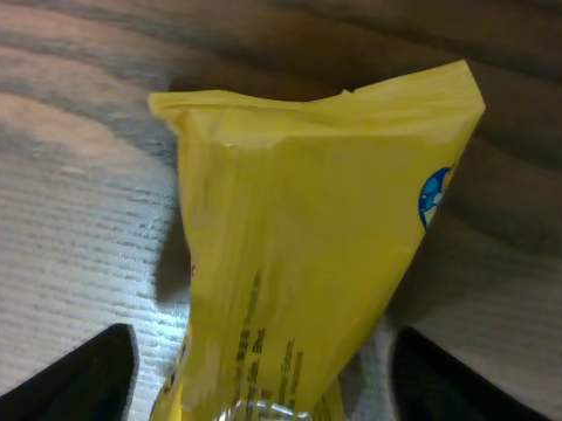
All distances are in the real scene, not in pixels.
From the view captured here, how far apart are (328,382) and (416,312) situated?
0.046m

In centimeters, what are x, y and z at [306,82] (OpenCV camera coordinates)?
(0.5, -2.8, 8.5)

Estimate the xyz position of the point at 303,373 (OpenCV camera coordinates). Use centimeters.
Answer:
(0.4, 2.7, 6.2)

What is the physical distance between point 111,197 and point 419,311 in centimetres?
8.6

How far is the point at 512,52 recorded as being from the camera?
81mm

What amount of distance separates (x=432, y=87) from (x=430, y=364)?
5.4cm

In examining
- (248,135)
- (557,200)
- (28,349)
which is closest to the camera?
(248,135)

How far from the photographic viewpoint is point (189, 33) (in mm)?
83

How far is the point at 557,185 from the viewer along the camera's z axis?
89 millimetres

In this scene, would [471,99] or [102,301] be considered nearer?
[471,99]

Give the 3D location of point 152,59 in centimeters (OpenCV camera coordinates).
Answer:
(-3.0, -3.5, 8.6)

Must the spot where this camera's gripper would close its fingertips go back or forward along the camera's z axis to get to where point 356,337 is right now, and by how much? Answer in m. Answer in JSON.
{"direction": "back", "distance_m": 0.029}

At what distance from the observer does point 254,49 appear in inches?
3.28

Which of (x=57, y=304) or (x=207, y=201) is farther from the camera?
(x=57, y=304)

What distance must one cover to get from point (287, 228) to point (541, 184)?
2.55 inches

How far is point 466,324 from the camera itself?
102 millimetres

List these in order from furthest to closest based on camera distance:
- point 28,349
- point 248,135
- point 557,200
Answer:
point 28,349 → point 557,200 → point 248,135

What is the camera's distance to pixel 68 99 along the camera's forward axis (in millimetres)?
90

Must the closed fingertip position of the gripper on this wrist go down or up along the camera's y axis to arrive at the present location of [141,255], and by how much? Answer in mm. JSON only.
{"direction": "up", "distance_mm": 22}

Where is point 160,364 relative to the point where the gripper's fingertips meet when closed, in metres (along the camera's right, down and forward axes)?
(-0.031, 0.013, 0.018)

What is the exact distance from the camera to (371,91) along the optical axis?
0.261 ft

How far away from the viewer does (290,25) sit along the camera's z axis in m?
0.081

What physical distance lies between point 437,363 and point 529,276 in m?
0.040

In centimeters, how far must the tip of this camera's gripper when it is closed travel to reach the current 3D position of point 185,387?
2.9

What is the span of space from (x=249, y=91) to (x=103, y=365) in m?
0.067

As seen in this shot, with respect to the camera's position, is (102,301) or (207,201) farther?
(102,301)

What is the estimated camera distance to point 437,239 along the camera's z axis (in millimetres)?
95
